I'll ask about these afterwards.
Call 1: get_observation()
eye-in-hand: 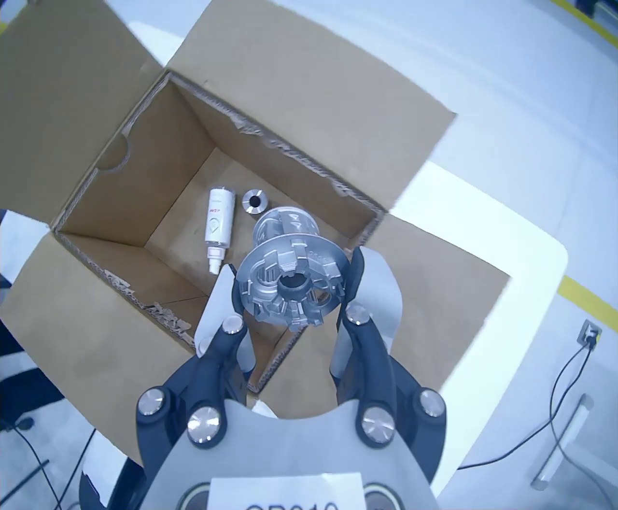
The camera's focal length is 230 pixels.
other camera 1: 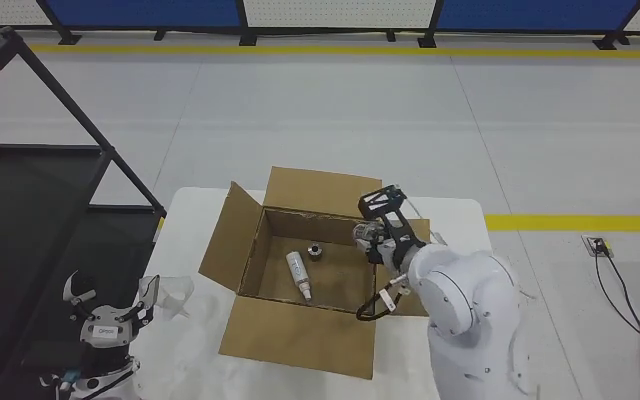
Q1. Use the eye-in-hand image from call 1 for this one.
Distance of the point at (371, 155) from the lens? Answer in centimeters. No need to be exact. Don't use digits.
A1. Twenty-five centimetres

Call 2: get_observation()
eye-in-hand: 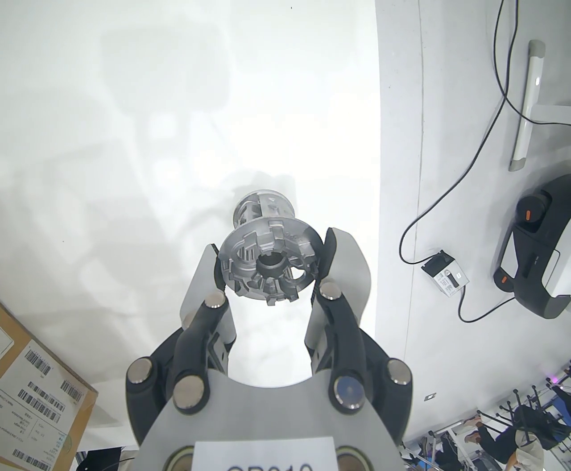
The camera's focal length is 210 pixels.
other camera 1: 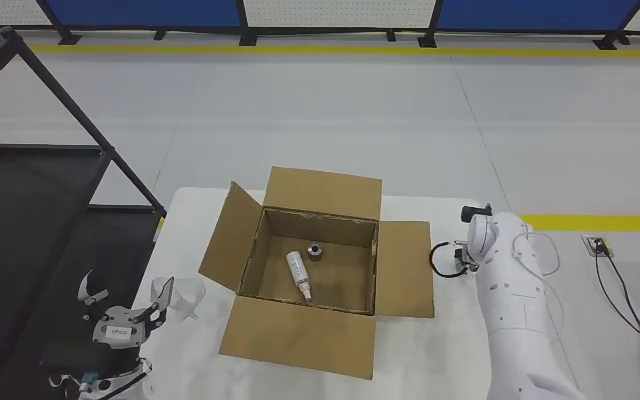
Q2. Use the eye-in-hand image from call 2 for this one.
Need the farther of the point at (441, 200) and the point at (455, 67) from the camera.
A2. The point at (441, 200)

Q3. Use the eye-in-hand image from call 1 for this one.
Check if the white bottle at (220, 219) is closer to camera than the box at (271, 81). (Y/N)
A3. N

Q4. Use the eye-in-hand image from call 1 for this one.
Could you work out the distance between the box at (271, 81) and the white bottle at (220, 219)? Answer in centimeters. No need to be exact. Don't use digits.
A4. Twenty centimetres

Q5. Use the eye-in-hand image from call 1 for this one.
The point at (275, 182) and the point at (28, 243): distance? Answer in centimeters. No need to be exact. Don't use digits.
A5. Forty-nine centimetres

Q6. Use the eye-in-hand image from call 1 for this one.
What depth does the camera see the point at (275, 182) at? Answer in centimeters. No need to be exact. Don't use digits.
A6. Thirty-nine centimetres

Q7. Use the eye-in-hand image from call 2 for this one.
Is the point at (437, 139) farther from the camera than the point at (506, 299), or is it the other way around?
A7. The point at (506, 299)

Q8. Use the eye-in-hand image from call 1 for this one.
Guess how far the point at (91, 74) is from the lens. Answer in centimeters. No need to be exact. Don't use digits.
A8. Twenty-two centimetres

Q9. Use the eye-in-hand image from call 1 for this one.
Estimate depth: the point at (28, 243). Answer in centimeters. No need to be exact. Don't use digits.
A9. Forty-three centimetres

